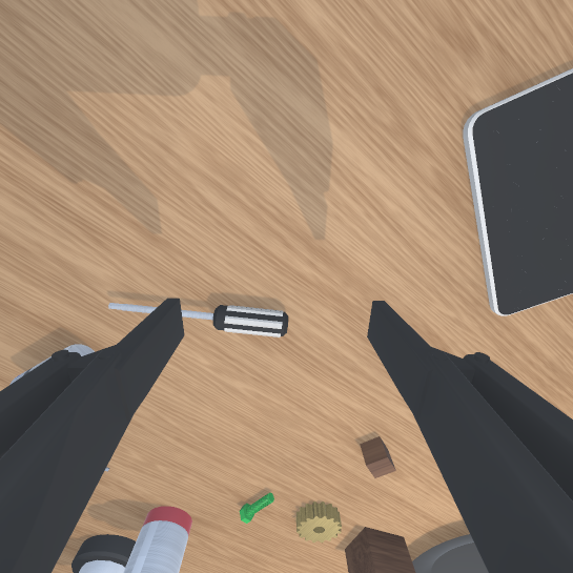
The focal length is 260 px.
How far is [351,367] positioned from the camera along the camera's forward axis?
249 mm

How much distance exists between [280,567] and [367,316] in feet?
1.349

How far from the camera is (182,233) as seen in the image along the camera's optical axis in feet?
0.659

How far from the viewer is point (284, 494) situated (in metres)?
0.318

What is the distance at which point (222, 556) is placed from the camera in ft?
1.208

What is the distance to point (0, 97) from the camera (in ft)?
0.550

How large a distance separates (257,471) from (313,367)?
157 mm

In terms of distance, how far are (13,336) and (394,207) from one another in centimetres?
34.0

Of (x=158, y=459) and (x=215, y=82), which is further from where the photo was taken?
(x=158, y=459)

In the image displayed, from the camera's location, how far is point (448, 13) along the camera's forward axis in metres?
0.154

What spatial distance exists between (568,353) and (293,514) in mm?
348

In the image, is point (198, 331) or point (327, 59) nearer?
point (327, 59)

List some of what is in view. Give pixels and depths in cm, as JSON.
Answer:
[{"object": "bolt", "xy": [254, 507], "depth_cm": 31.1}, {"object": "phone", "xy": [528, 192], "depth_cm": 18.4}, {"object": "gear", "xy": [319, 522], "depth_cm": 31.3}, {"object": "screwdriver", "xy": [231, 319], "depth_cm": 20.5}, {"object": "block", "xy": [377, 457], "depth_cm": 26.5}]

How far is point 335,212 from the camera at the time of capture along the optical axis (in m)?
0.196

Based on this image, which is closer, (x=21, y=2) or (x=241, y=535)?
(x=21, y=2)

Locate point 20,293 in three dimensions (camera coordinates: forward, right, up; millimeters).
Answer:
(219, -220, -6)

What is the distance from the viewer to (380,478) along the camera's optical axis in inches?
12.15

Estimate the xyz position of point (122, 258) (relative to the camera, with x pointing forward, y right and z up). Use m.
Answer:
(0.208, -0.129, 0.023)
